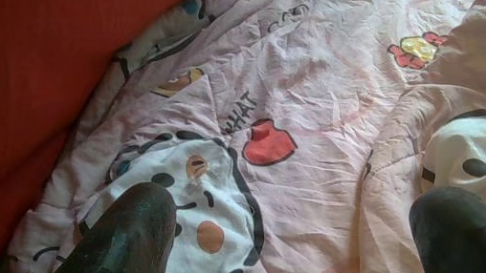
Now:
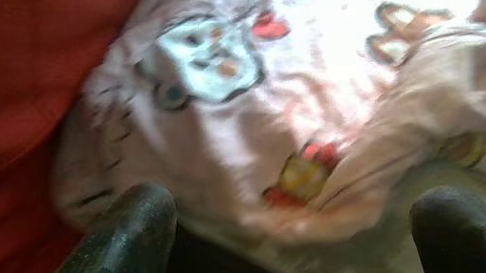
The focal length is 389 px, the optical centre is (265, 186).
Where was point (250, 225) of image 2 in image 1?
out of view
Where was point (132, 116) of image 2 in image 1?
out of view
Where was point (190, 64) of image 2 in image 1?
hidden
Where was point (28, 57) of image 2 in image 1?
out of view
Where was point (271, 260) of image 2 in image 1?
out of view
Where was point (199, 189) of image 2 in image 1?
out of view
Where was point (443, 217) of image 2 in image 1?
on the gripper
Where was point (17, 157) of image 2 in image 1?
out of view
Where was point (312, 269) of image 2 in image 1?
out of view
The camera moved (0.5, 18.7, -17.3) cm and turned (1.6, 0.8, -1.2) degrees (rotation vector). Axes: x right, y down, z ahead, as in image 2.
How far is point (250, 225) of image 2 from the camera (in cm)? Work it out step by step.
Same point in image 1: out of view, so can't triangulate
Depth by eye ≈ 44.7 cm
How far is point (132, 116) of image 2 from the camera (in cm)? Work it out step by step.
Same point in image 1: out of view, so can't triangulate
Depth by eye ≈ 50.1 cm
